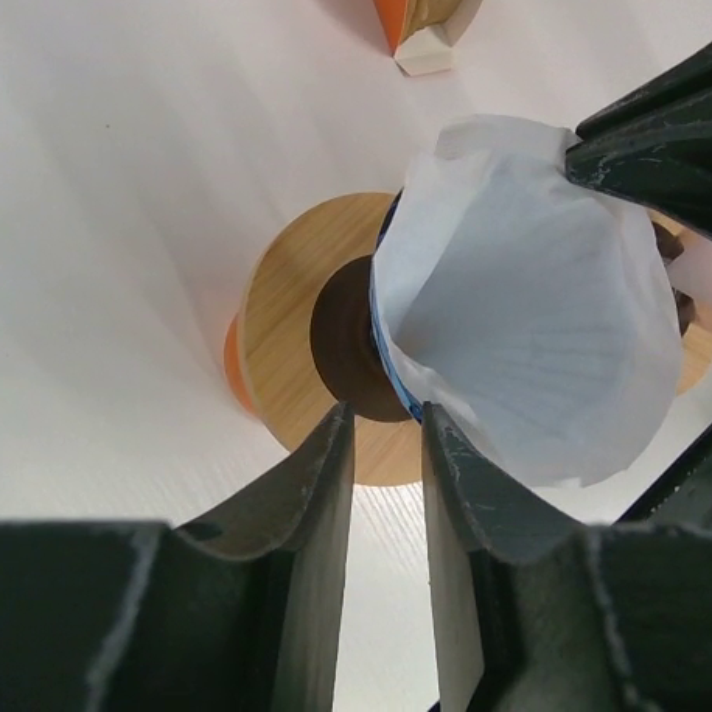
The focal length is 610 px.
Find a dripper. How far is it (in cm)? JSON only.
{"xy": [280, 339], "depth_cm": 22.9}
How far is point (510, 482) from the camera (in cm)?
9.6
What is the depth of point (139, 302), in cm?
33.8
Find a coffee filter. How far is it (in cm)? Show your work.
Position in the image: (529, 308)
Edges: (395, 215), (675, 386)
Size in the image = √((675 − 395)² + (386 − 215)²) = 328 px
Actual size ≈ 10.2 cm
Distance = focal length × actual size ÷ size in the image = 610 × 10.2 ÷ 328 = 19.0 cm
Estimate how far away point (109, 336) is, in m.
0.330
